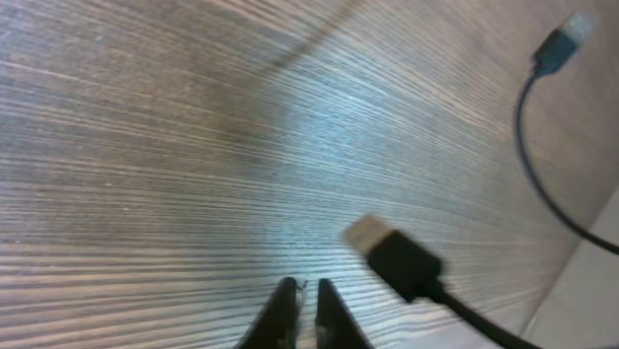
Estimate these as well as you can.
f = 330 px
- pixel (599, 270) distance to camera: 66 cm
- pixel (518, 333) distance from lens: 72 cm
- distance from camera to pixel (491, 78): 27 cm
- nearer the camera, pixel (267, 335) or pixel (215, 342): Pixel (267, 335)
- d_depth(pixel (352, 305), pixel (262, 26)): 15 cm
